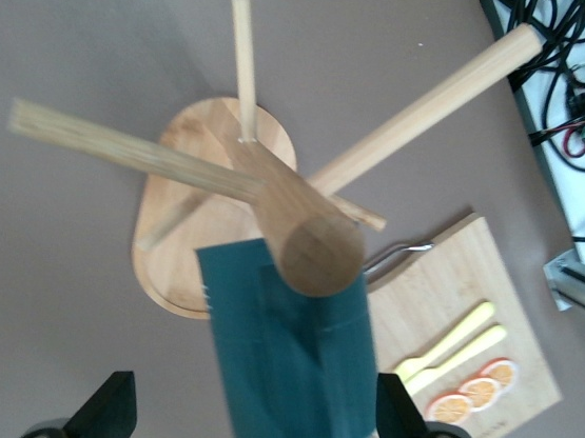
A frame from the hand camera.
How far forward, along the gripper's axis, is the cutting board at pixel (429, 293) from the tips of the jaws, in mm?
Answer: around 292 millimeters
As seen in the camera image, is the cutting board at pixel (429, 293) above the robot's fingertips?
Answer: yes
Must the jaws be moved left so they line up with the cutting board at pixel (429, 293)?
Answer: no
